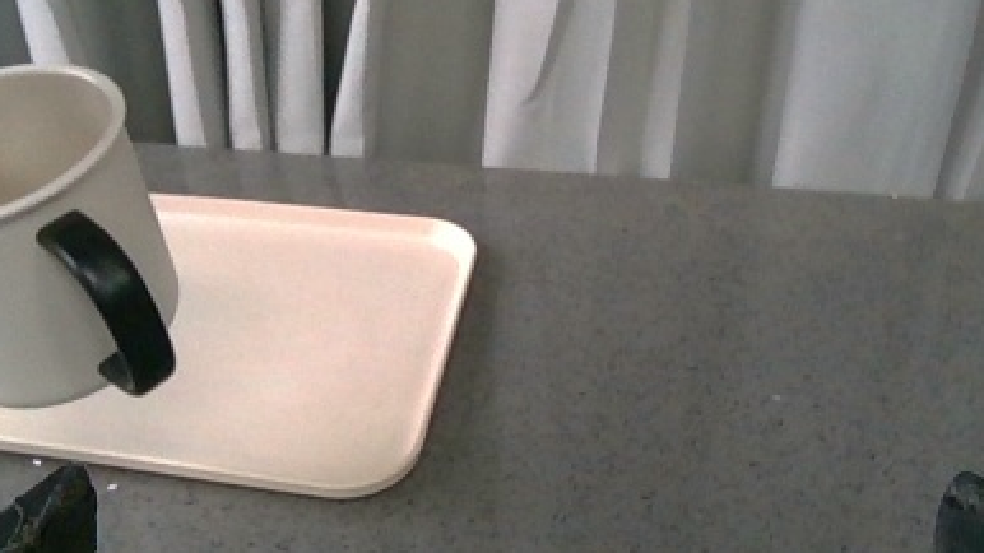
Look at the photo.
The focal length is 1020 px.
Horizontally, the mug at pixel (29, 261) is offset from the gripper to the left.
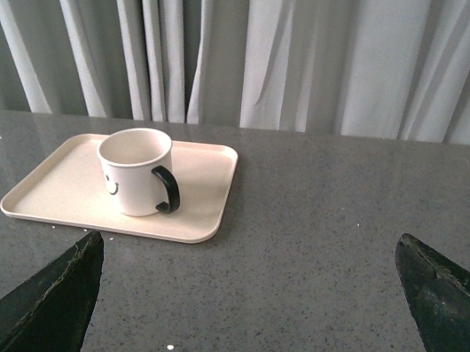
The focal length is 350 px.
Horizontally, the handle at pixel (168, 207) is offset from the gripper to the left.
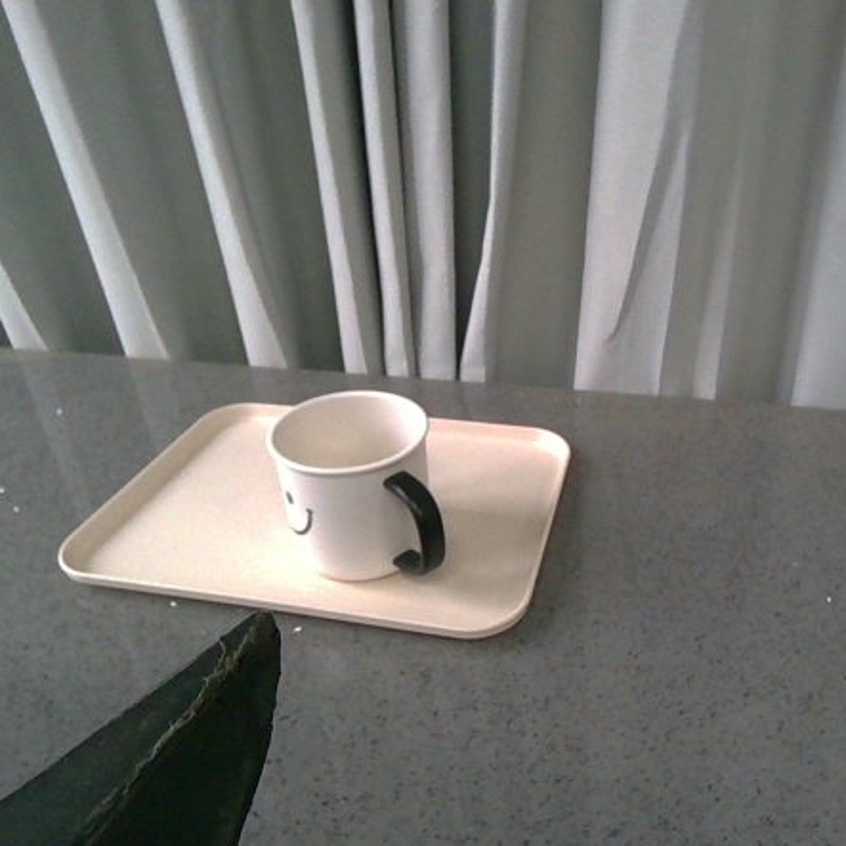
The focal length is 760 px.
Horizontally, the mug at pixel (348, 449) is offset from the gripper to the left.
